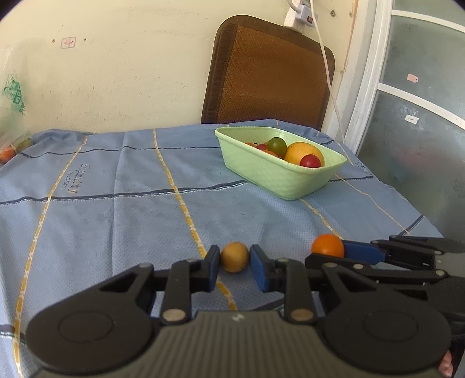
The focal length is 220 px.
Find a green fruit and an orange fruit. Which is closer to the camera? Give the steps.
Green fruit: pixel (276, 144), depth ~ 28.8 cm
Orange fruit: pixel (328, 244), depth ~ 17.0 cm
Depths: 17.0 < 28.8
Closer to the camera: orange fruit
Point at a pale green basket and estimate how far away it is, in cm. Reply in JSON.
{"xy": [291, 181], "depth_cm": 24.7}
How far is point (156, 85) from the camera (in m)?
0.387
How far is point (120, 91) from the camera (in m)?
0.360
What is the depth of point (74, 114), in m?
0.334
